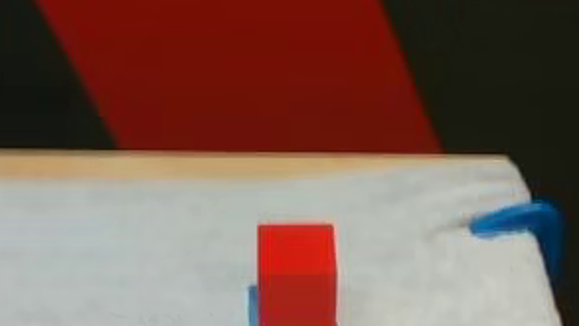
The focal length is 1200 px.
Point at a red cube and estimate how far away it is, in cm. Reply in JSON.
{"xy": [293, 251], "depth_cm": 58.5}
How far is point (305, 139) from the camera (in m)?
1.14
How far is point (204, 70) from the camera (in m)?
1.10
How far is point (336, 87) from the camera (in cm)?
110.6
